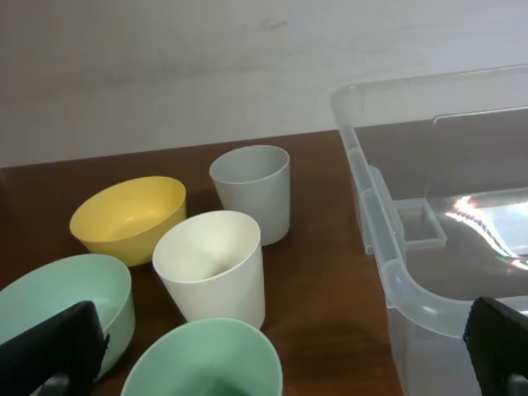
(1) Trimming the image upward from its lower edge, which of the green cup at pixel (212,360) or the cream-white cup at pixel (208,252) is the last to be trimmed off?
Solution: the cream-white cup
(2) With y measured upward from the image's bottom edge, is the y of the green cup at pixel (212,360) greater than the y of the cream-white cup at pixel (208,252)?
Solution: no
